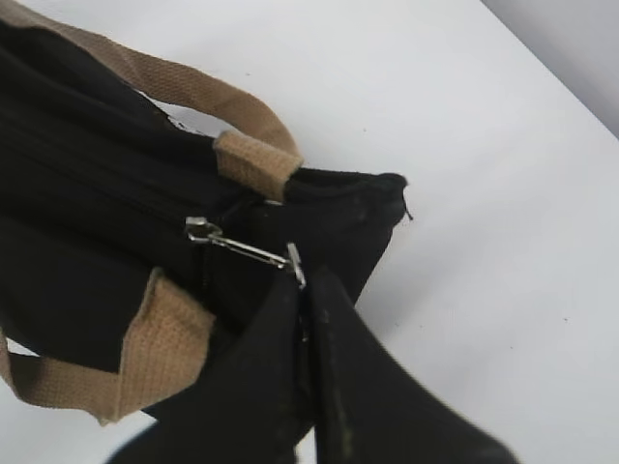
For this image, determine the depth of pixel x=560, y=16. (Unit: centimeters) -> Depth: 35.0 cm.
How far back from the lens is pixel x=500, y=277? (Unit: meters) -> About 0.302 m from the camera.
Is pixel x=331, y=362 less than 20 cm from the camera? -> Yes.
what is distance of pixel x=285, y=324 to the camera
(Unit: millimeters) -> Roughly 92 mm from the viewpoint.
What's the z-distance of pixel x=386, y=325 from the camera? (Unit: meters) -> It's roughly 0.297 m from the lens.
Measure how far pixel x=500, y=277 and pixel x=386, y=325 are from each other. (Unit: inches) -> 3.1 in
